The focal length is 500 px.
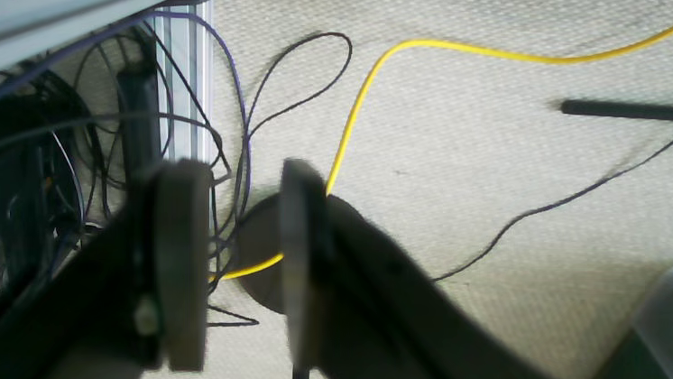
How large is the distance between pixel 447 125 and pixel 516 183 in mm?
131

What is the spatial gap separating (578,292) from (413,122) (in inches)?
15.20

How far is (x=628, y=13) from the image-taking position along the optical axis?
635 mm

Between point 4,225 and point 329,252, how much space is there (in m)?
0.565

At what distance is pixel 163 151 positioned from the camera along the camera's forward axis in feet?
2.033

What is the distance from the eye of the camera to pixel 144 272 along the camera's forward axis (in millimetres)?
83

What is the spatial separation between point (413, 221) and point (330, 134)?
0.601 feet

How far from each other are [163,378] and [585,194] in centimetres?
75.5

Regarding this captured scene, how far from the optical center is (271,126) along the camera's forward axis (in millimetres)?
663

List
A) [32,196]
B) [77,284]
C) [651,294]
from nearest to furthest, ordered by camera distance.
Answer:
1. [77,284]
2. [32,196]
3. [651,294]

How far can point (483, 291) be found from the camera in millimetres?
811

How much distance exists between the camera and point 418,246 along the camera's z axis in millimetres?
767

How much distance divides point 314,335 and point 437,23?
587mm

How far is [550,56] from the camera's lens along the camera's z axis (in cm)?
65.1

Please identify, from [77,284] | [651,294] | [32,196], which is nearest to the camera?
[77,284]

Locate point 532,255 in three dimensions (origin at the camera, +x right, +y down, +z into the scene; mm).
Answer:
(279, 99, 783)

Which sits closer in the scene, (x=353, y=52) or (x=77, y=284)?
(x=77, y=284)

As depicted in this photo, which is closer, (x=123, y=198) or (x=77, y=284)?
(x=77, y=284)

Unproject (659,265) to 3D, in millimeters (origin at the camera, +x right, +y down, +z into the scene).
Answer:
(454, 113, 801)

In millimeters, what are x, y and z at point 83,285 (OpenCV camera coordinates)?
(-41, 16, 74)

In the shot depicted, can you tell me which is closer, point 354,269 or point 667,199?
point 354,269

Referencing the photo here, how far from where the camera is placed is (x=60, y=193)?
621mm

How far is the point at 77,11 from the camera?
0.816 feet
